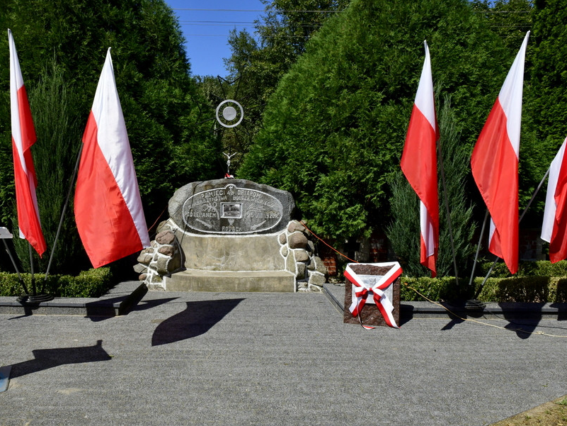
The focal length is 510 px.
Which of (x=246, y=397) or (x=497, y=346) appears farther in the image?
(x=497, y=346)

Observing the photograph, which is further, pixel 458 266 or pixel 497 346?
pixel 458 266

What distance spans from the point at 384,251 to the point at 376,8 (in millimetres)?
4684

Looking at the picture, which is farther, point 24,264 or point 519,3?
point 519,3

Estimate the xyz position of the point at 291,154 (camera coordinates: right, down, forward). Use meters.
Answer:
(0.14, -1.11, 9.81)

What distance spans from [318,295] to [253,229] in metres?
1.74

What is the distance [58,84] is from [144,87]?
2.10 metres

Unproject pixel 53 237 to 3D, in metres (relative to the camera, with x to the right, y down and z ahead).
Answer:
(-3.68, 0.40, 8.00)

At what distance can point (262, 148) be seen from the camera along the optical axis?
33.8 feet

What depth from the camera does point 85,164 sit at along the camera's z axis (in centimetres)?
589

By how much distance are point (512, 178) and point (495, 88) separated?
12.6 ft

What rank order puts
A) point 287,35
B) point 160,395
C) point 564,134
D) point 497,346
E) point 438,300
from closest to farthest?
point 160,395
point 497,346
point 438,300
point 564,134
point 287,35

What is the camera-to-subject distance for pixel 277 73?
21.6m

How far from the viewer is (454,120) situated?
28.1ft

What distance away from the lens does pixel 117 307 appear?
706 cm

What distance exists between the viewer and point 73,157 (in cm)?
830

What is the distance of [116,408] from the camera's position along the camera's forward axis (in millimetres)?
3891

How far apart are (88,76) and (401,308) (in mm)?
7043

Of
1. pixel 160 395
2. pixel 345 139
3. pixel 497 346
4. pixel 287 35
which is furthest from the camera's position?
pixel 287 35

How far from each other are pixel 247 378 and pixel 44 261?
193 inches

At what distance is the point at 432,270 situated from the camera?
658 centimetres

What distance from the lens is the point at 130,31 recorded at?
1016 cm

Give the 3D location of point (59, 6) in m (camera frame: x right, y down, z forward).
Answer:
(-4.20, -3.87, 9.39)
